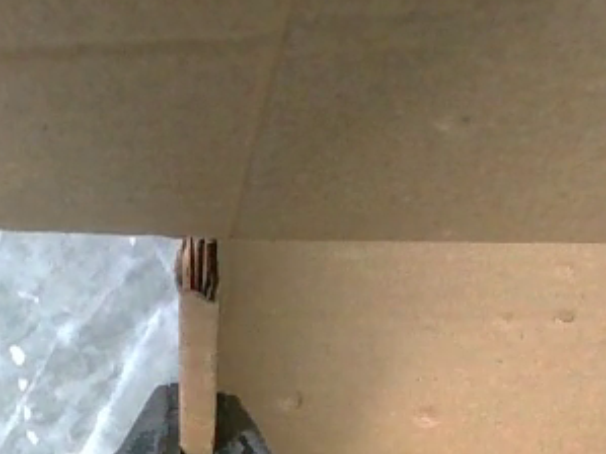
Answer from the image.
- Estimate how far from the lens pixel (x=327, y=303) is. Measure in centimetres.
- That's 16 centimetres.
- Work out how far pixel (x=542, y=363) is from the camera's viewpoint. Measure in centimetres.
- 17 centimetres from the camera.
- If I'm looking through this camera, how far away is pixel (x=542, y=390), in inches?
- Its depth is about 7 inches.
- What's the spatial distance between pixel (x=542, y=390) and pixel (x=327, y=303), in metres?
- Straight line: 0.05 metres.
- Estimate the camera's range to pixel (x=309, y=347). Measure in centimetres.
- It's roughly 16 centimetres from the lens.
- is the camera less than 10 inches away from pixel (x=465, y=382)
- yep
